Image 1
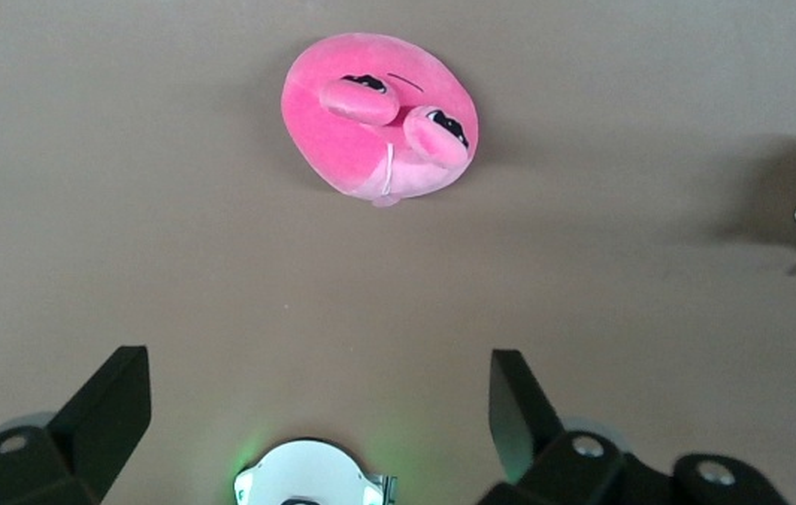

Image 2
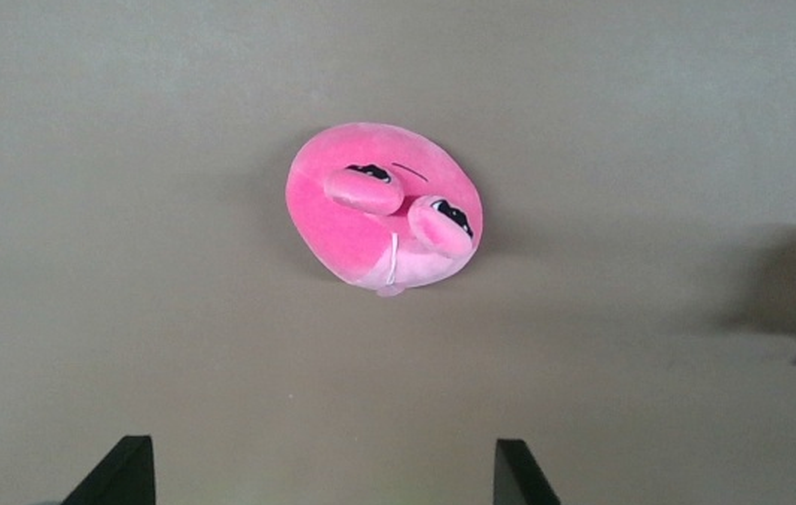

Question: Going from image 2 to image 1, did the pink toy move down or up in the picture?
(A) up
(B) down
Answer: A

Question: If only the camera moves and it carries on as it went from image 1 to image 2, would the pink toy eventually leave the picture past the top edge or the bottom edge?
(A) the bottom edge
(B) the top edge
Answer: A

